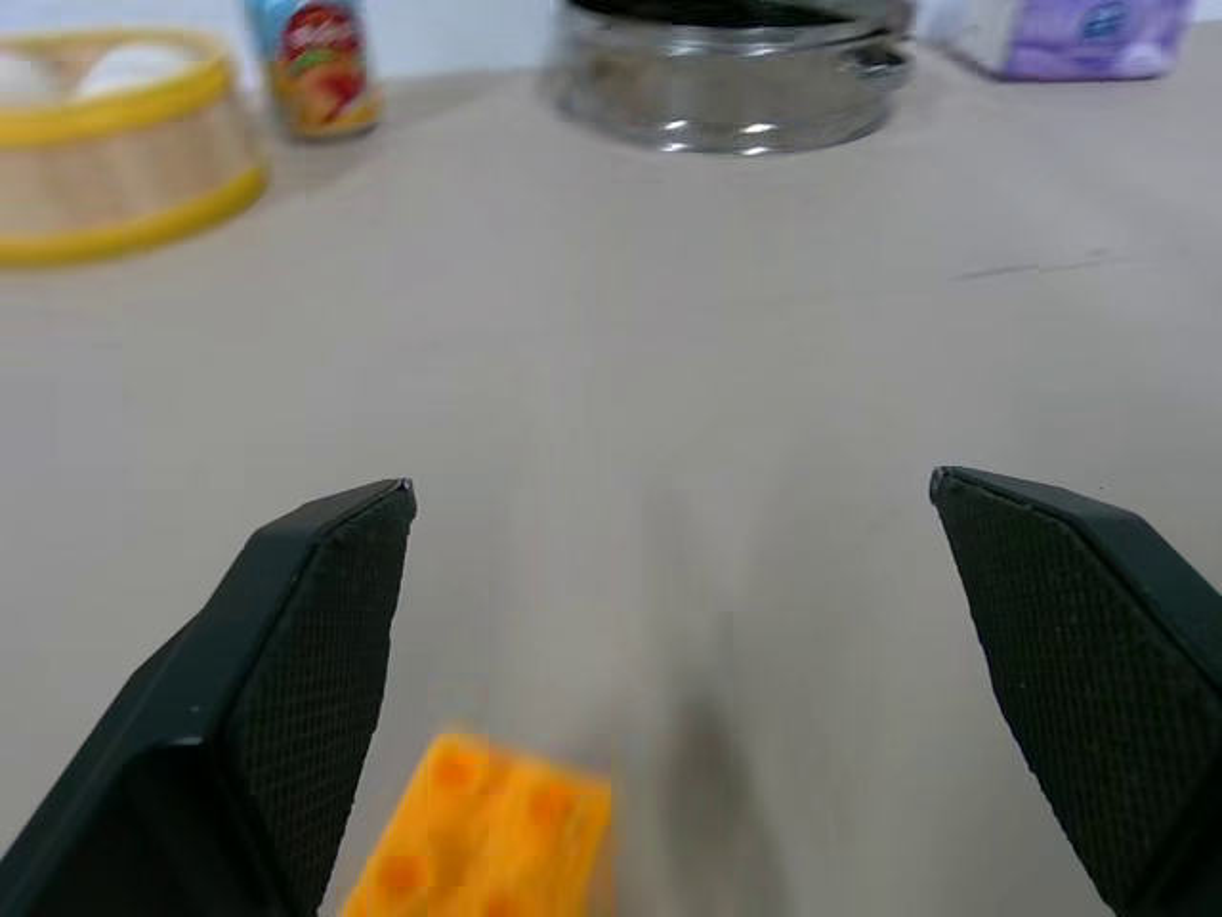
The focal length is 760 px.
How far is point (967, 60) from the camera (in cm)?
58.8
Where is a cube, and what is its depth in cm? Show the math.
Pixel: (485, 839)
Opposite edges: (388, 825), (611, 825)
Size in pixels = 611 - 388 = 223 px
Physical size ~ 3.8 cm
Distance from the camera = focal length * physical size / size in pixels = 760 * 3.8 / 223 = 13.0 cm
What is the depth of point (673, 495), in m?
0.23
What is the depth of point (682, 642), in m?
0.19
